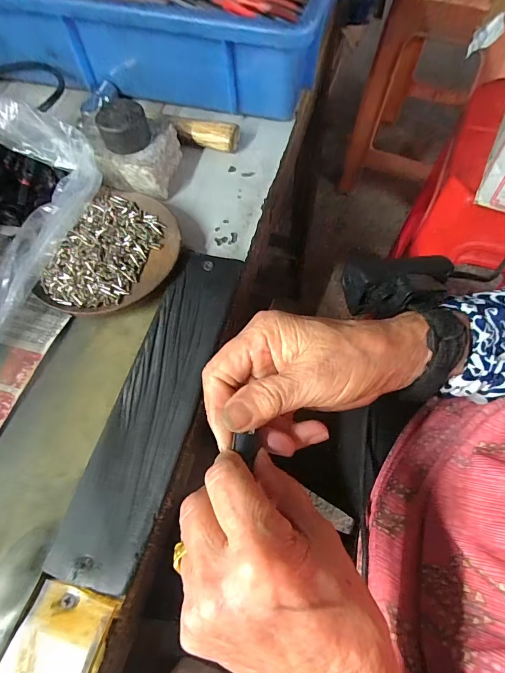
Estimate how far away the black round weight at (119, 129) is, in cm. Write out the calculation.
Opposite edges: (112, 98), (134, 153)
Physical span: about 4.8 cm
Span in the image = sqrt((134 - 112)^2 + (153 - 98)^2) = 59 px
Focal length: about 380 px
Distance from the camera = focal length * physical span / span in the image = 380 * 4.8 / 59 = 30.9 cm
